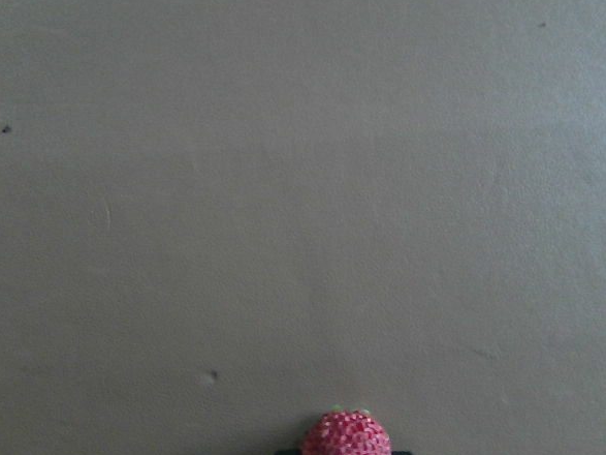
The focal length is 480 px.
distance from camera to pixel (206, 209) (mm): 171
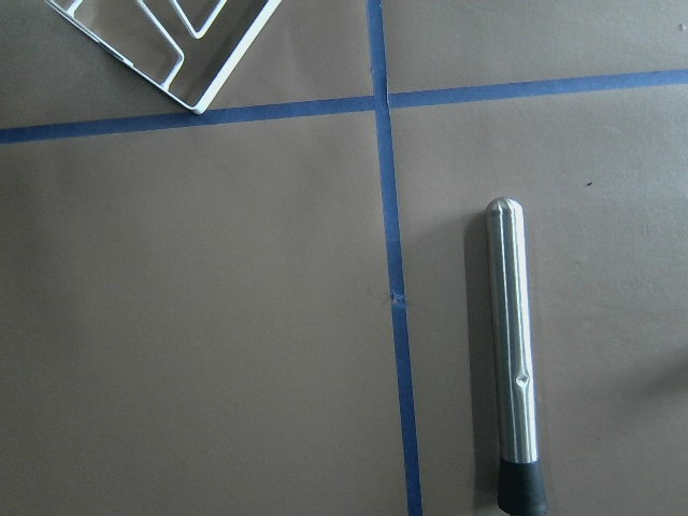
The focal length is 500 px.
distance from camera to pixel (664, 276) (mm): 344
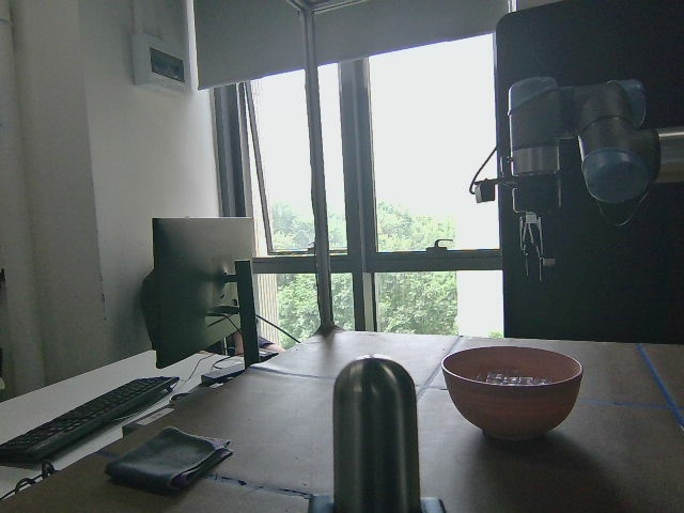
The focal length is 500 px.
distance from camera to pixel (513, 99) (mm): 812
